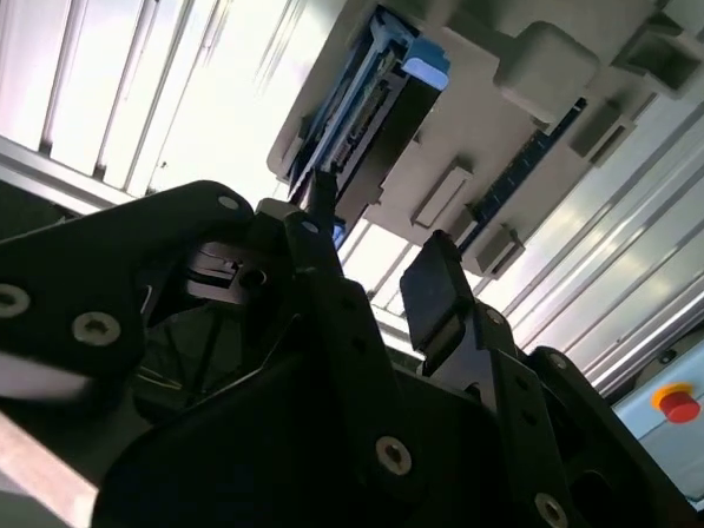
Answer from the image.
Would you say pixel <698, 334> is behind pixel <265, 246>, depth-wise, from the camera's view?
Yes.
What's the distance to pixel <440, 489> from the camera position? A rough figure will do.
About 70 millimetres.
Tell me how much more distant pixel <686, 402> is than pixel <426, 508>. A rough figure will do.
About 352 millimetres.
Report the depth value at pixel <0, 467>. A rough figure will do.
About 62 millimetres.
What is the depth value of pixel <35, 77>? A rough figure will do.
About 311 millimetres.
